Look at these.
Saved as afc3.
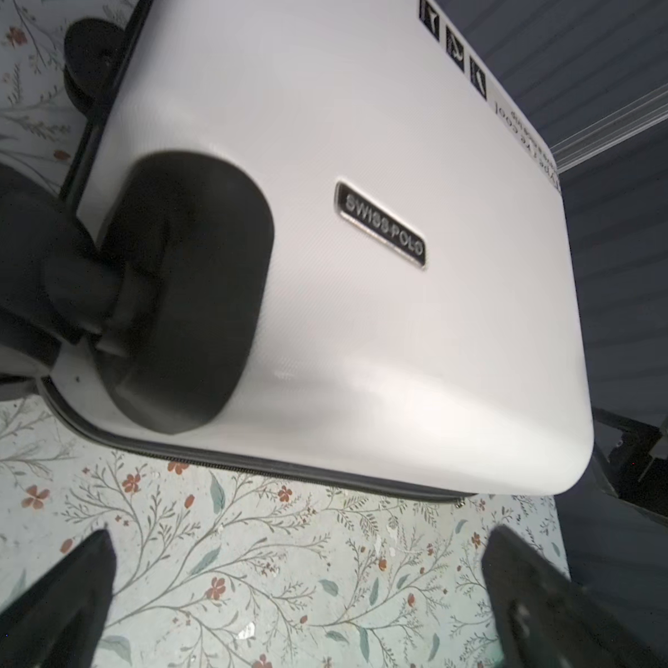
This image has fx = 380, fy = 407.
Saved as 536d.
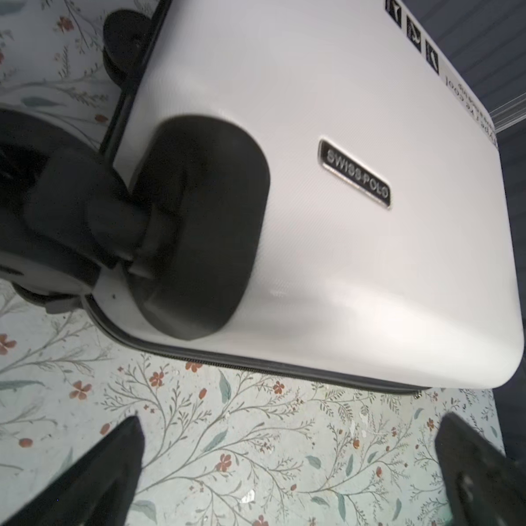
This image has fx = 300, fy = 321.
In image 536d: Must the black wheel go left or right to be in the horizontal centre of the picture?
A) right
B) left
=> A
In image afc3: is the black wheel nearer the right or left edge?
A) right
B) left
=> B
